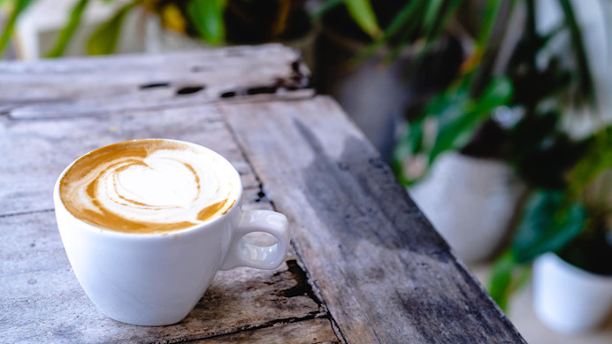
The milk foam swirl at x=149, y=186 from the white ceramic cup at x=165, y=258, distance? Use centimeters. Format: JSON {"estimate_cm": 4.5}
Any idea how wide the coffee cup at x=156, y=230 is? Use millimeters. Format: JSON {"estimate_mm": 93}
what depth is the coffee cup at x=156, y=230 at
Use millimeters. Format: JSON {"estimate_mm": 448}
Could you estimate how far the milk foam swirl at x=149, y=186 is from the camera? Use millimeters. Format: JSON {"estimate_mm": 473}
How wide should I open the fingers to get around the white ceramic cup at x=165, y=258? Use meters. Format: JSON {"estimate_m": 0.091}
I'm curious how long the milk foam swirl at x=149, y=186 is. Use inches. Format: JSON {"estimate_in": 3.5}
